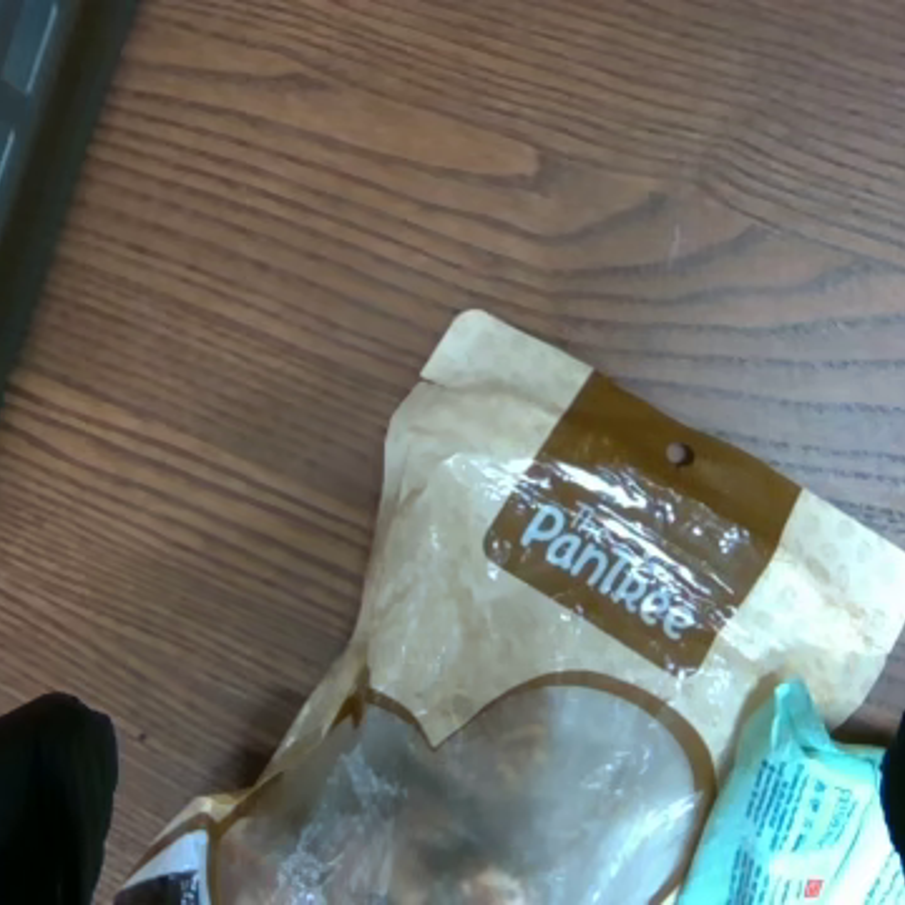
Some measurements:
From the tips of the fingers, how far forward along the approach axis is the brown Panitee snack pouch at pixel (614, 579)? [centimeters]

approx. 11.6 cm

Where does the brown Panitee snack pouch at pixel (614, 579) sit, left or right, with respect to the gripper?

right

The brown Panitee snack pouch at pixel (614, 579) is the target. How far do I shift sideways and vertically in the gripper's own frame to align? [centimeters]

right: 3.5 cm, down: 5.7 cm

